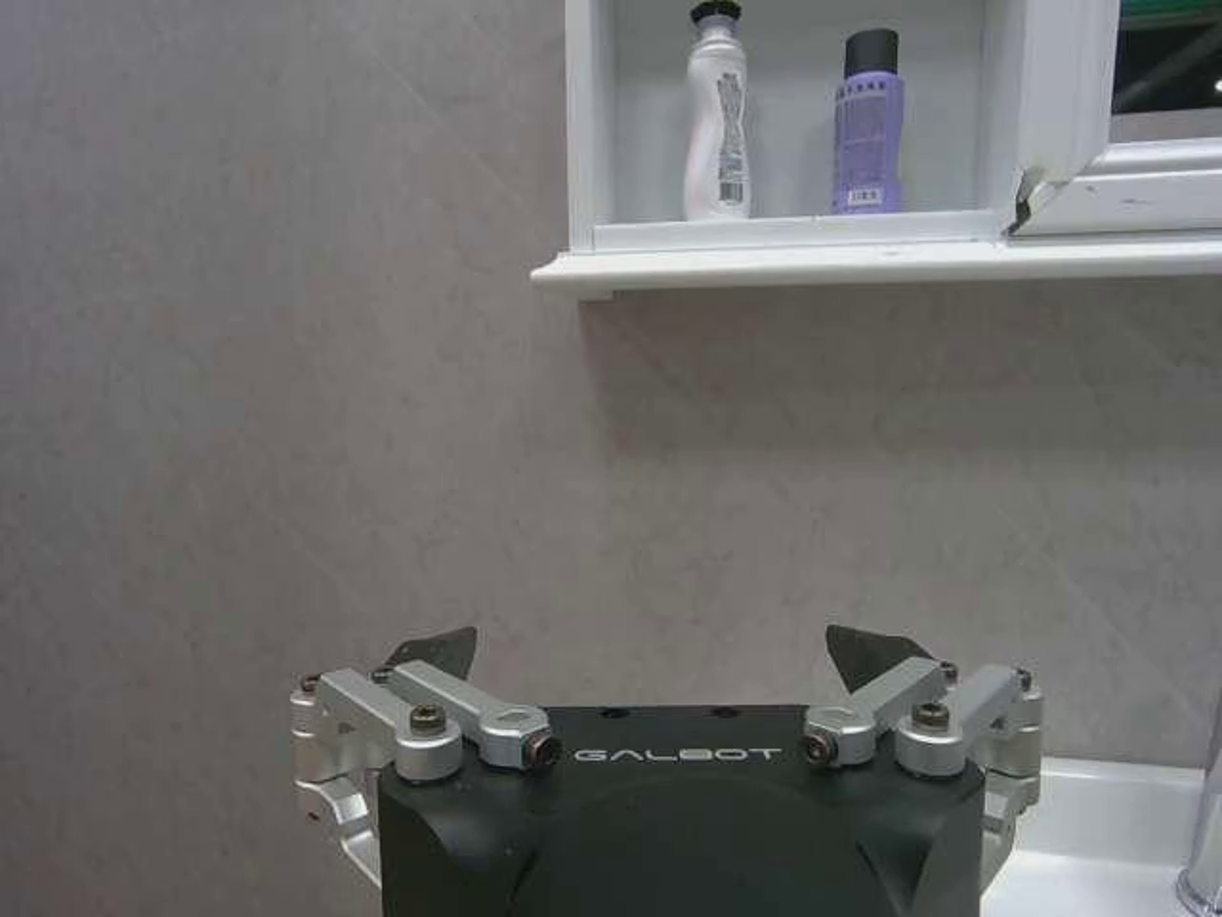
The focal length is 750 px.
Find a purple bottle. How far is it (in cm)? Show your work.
Location: (871, 90)
Opposite edges: (837, 121), (902, 121)
Size in the image = 902 − 837 = 65 px
True size ≈ 4.0 cm
Distance from the camera = focal length × true size ÷ size in the image = 750 × 4.0 ÷ 65 = 46.2 cm
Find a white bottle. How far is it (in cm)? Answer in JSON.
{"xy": [718, 176], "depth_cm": 49.4}
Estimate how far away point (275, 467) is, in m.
0.67
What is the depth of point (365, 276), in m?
0.63
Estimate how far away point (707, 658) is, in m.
0.62
